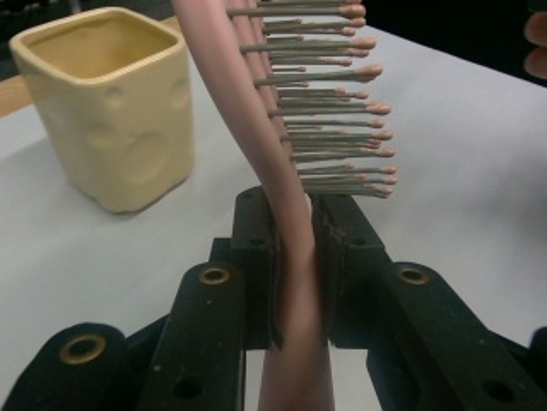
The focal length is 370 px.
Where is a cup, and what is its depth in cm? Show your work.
Location: (101, 60)
Edge pixels: (49, 134), (187, 74)
Size in pixels = √((187 - 49)² + (134 - 74)²) = 150 px
Actual size ≈ 10.0 cm
Distance from the camera = focal length × actual size / size in pixels = 370 × 10.0 / 150 = 24.7 cm
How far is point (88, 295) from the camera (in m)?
0.23
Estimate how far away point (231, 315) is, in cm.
6.0
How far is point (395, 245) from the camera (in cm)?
27.4
